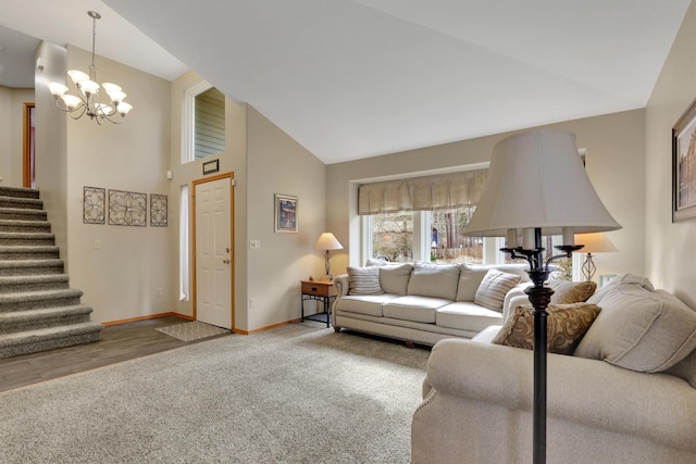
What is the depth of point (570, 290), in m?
2.12
